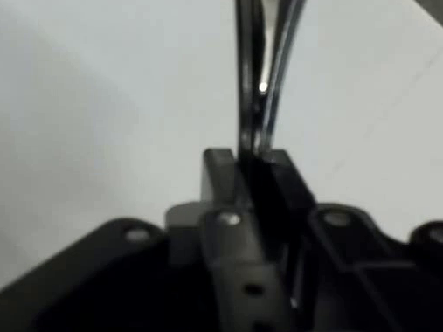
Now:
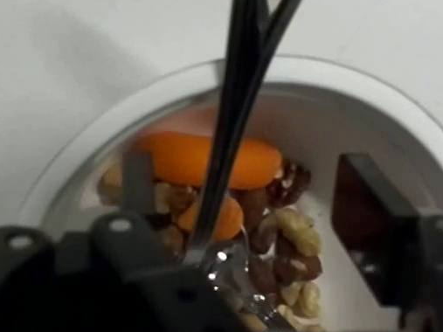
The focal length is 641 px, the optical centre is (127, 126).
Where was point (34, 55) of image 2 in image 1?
[24, 241]
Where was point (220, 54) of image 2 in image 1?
hidden
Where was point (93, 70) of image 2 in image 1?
hidden
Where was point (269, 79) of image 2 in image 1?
hidden
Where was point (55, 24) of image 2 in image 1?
[43, 220]
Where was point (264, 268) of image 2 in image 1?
out of view
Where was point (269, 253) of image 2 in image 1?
out of view
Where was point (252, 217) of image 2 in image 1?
out of view
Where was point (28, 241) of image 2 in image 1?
on the gripper
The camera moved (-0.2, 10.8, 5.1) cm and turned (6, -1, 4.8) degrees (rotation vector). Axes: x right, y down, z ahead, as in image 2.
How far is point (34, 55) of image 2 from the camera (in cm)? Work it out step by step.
Same point in image 1: (24, 241)
Lens distortion: small
With the camera's turn undone = (24, 241) rotated by (-6, 1, -4.8) degrees = (46, 319)
Disparity in y = 319 - 55 = 264 px
Pixels from centre = 319 - 126 = 193 px
Depth = (focal length × move down - pixels from centre × move ahead) / disparity = (641 × 10.8 - 193 × 5.1) / 264 = (6922.8 - 984.3) / 264 = 5938.5 / 264 = 22.5 cm
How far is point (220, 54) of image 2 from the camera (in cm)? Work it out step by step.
Same point in image 1: hidden, so can't triangulate
Depth ≈ 23.3 cm
